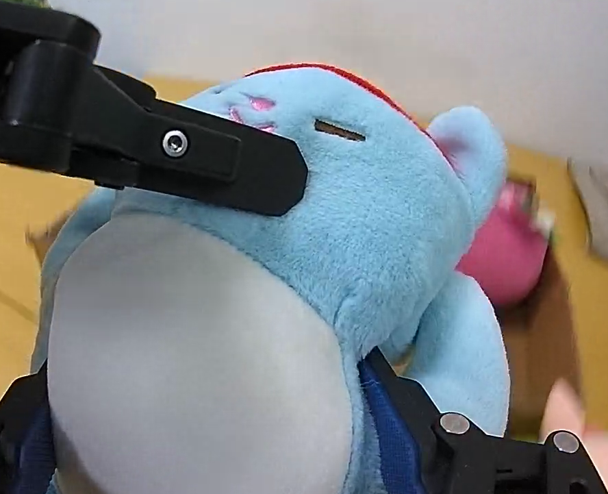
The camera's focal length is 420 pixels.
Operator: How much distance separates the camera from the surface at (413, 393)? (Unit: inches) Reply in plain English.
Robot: The camera is separated from the surface at (413, 393) by 3.7 in.
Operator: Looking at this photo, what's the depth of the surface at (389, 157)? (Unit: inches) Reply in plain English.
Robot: The surface at (389, 157) is at a depth of 4.4 in.
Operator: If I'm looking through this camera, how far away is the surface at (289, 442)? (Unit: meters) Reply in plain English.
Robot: The camera is separated from the surface at (289, 442) by 0.083 m.
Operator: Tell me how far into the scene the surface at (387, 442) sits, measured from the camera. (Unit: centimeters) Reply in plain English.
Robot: The surface at (387, 442) sits 8.8 cm from the camera.
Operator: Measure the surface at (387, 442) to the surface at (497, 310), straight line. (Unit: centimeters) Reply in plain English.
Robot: Between the surface at (387, 442) and the surface at (497, 310), the distance is 36.8 cm.
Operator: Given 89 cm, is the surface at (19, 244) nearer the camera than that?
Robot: Yes
